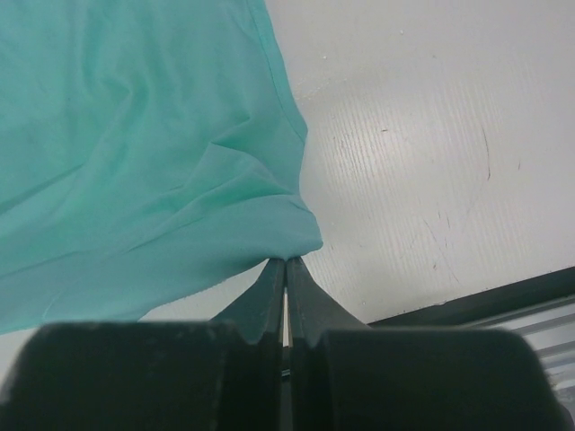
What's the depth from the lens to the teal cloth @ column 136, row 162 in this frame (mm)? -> 326 millimeters
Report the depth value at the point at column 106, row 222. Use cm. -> 33.9 centimeters
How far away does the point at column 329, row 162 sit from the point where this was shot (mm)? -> 328 millimeters
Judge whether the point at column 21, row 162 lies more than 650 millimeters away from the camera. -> no
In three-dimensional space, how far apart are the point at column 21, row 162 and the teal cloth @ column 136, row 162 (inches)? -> 4.7 inches
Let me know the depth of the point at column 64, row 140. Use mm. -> 331 millimeters
